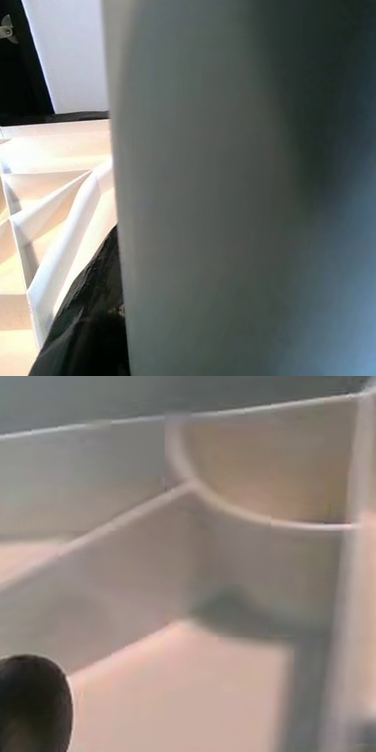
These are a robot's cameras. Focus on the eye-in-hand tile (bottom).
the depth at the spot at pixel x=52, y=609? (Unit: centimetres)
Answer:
Roughly 14.6 centimetres
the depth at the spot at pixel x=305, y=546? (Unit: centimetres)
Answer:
Roughly 13.2 centimetres
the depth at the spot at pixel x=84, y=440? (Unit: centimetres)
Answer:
Roughly 15.9 centimetres
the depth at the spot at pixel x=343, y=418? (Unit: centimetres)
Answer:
Roughly 13.3 centimetres
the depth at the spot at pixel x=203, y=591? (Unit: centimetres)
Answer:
Roughly 14.6 centimetres
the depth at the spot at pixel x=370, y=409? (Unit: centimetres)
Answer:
Roughly 13.9 centimetres
